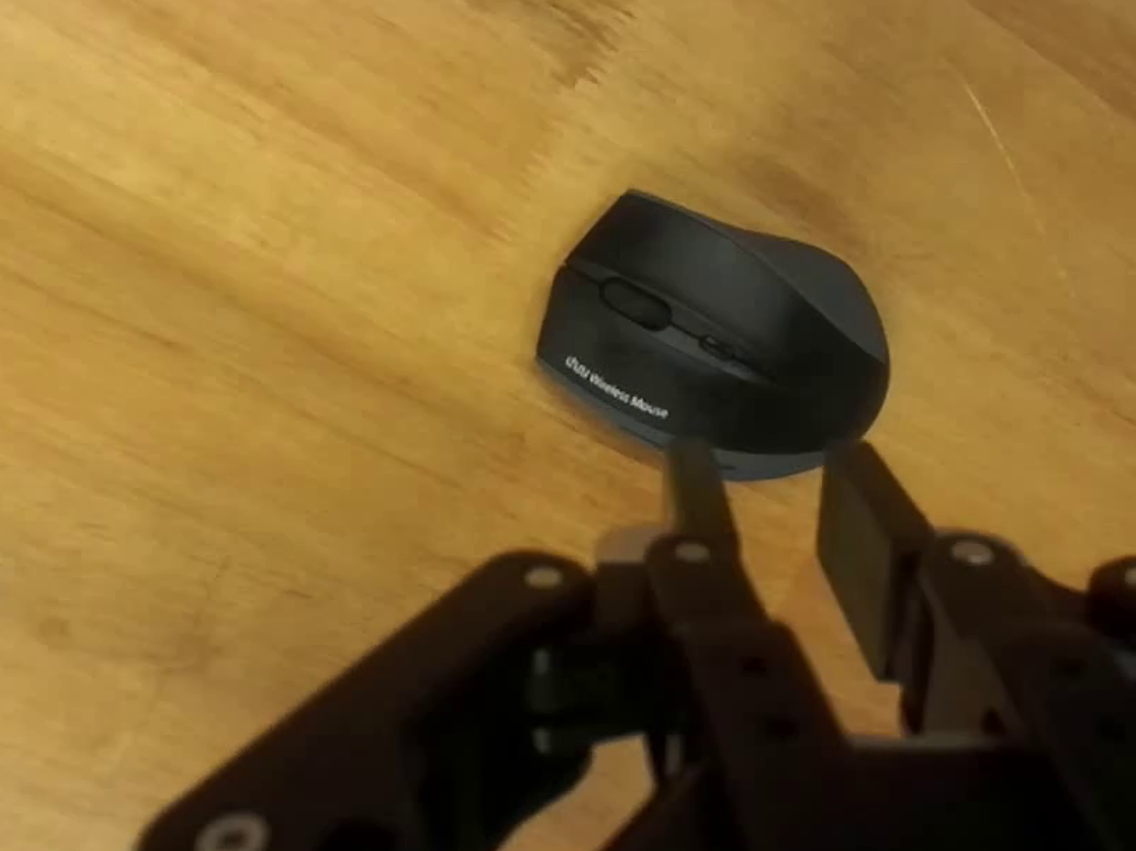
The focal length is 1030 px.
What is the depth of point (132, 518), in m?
0.28
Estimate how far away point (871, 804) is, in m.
0.08
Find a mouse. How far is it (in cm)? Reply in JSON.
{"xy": [708, 335], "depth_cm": 26.6}
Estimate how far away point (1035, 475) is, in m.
0.33
